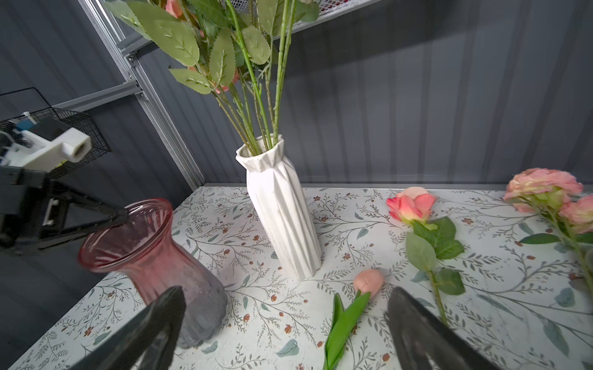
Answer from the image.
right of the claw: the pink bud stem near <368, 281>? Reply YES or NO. YES
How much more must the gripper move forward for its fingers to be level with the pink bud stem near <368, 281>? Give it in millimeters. 150
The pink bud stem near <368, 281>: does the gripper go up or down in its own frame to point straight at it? down
